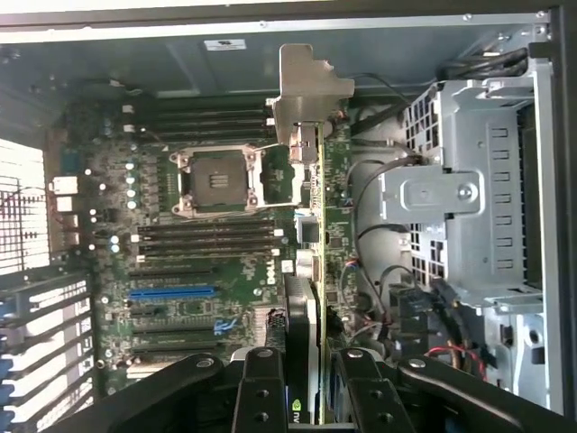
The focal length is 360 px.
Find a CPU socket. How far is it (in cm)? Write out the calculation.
Pixel: (219, 176)
Edge pixels: (179, 183), (260, 178)
Apparent span = √((260 − 179)² + (183 − 178)²) = 81 px
True span ≈ 8.6 cm
Distance = focal length × true span / apparent span = 360 × 8.6 / 81 = 38.2 cm
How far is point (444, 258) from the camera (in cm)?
31.2
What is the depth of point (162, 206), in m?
0.38
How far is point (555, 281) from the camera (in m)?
0.24
